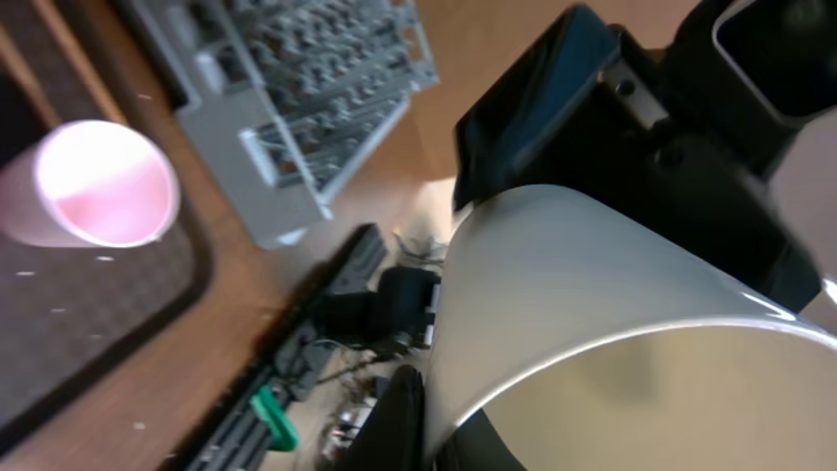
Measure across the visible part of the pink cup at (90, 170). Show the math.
Actual size ~ 7.3 cm
Edges: (90, 121), (90, 246)
Size in the image = 246 - 121 = 125 px
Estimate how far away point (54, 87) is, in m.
0.30
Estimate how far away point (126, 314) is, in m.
0.33
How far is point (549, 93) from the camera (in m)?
0.11
